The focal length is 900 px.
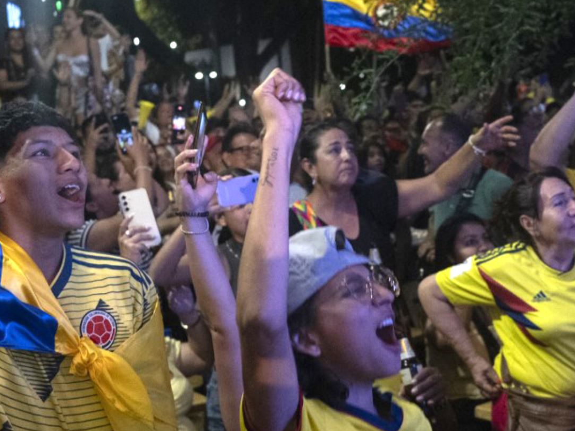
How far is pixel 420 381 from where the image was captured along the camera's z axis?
3.14m

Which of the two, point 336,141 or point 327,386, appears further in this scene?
point 336,141

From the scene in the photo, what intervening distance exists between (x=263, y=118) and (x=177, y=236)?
4.08ft

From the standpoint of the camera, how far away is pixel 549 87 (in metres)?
11.8

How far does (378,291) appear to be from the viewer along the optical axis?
215 centimetres

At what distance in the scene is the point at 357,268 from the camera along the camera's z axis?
84.6 inches

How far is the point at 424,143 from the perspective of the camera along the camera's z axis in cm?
578

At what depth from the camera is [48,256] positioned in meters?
2.38

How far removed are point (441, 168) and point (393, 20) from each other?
1084mm

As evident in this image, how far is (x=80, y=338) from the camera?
7.23 feet

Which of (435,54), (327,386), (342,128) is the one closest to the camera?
(327,386)

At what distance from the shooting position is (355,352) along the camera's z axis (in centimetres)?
209

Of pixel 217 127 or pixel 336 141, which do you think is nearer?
pixel 336 141

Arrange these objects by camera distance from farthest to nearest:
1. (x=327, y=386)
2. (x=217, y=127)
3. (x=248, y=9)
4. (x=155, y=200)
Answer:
(x=248, y=9), (x=217, y=127), (x=155, y=200), (x=327, y=386)

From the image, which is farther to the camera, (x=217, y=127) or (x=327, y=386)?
(x=217, y=127)

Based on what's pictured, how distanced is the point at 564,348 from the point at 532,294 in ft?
0.83

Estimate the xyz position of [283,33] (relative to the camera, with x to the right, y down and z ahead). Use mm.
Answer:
(-96, -4000, 19705)

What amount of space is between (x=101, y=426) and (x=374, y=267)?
0.80 metres

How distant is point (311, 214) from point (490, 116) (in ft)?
8.34

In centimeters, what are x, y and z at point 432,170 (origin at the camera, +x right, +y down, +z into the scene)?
(96, -29, 596)

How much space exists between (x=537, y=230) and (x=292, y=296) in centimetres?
212

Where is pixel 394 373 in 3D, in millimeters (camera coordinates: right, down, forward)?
(257, 382, 2174)

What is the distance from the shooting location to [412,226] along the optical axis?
6.99 metres
